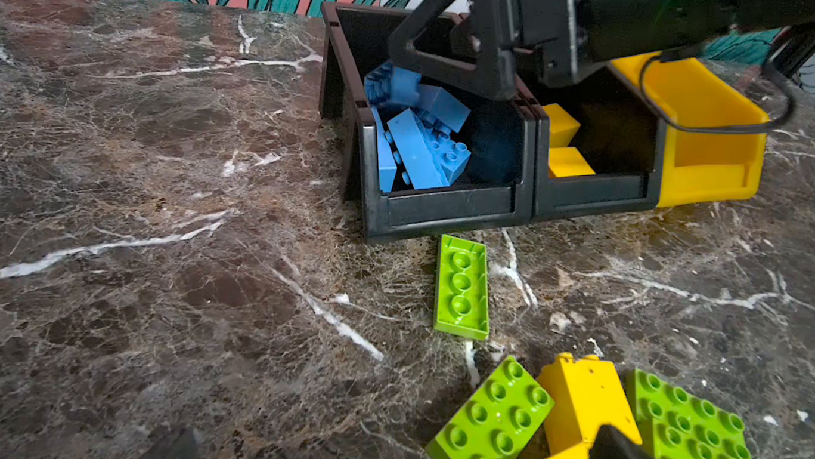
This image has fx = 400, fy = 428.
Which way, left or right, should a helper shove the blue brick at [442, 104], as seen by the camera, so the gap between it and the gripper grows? Right
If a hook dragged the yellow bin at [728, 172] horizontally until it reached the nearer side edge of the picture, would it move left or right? Right
